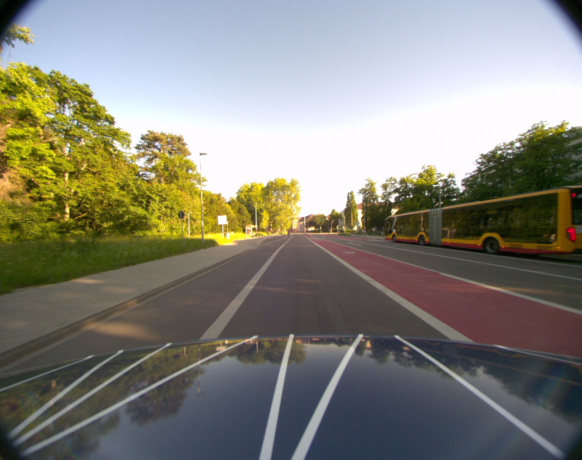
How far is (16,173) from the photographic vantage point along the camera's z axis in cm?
1834

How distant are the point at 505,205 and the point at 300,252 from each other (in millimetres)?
11811

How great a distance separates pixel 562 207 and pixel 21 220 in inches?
1436

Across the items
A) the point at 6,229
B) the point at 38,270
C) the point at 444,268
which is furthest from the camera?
the point at 6,229

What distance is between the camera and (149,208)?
1044 inches

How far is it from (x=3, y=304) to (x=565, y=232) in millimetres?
18601

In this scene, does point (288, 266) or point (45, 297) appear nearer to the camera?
point (45, 297)

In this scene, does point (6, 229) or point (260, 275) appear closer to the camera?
point (260, 275)

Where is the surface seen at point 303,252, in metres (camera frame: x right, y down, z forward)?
(0.78, 1.48, 14.77)

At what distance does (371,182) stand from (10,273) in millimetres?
68477

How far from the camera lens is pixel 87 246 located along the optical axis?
30.4 feet

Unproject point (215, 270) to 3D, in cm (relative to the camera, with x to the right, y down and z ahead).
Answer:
(-333, 168, 891)

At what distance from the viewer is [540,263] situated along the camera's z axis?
9621mm

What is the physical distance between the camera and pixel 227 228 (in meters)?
77.3

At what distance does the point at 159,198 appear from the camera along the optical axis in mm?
28253

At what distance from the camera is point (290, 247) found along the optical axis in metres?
19.7

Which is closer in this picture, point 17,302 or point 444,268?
point 17,302

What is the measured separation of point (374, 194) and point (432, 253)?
5278 cm

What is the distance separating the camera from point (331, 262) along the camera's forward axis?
32.7 ft

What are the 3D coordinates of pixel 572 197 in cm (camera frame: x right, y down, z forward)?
(1164, -142, 848)

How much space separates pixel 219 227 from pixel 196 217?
3818 cm

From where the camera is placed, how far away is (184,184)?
3644 cm

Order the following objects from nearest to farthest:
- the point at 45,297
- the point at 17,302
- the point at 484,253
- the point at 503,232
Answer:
the point at 17,302 → the point at 45,297 → the point at 503,232 → the point at 484,253
